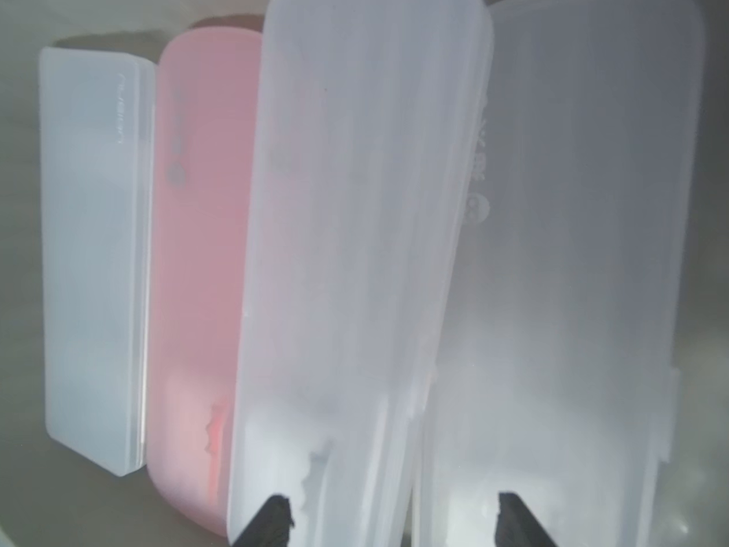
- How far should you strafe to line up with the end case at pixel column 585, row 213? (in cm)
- Probably 5.6cm to the right.
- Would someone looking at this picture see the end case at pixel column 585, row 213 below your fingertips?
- No.
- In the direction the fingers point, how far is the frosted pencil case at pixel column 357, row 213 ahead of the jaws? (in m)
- 0.066m.
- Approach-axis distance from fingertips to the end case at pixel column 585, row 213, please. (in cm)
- Looks like 5.0cm.
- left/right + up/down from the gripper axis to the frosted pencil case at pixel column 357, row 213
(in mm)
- It's 14mm to the left and 47mm up.
